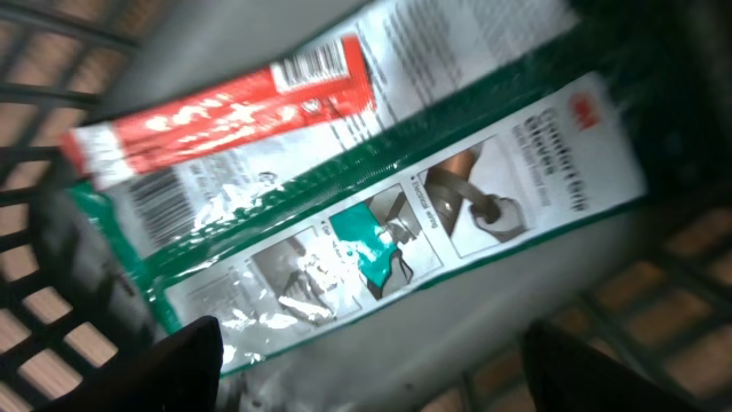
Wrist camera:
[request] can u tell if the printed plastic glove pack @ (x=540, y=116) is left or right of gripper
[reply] Right
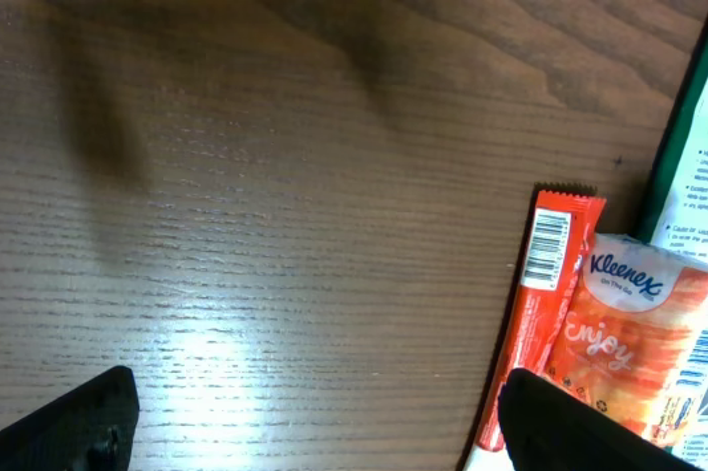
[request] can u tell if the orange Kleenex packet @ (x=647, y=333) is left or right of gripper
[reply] Right
